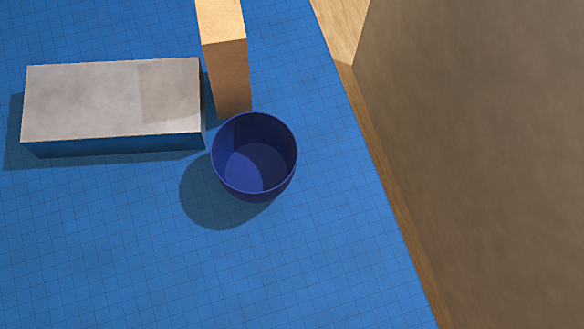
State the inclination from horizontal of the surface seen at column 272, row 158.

0°

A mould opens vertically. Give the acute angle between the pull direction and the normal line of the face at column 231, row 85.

90°

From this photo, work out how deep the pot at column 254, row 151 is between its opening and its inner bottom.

9 cm

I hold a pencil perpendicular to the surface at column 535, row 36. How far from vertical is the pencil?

90°

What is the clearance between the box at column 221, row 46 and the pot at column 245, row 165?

4 cm

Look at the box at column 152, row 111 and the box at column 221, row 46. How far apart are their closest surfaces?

1 cm

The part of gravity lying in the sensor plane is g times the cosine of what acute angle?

71°

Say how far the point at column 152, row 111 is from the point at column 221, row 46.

17 cm

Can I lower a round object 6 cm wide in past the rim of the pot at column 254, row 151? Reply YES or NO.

YES

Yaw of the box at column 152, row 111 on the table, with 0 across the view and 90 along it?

5°

